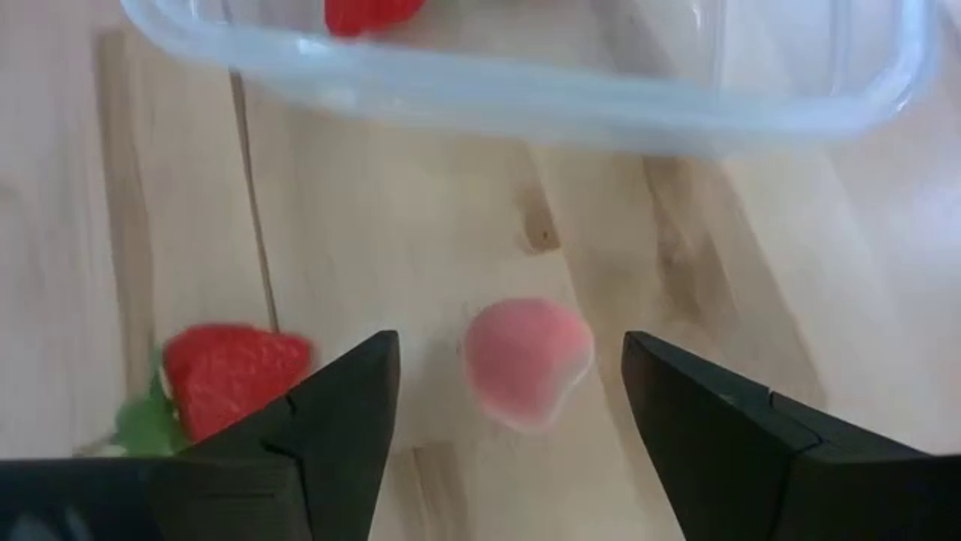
- Is the target, the red strawberry near x=233, y=374, left or right of where the fingers are?
- Left.
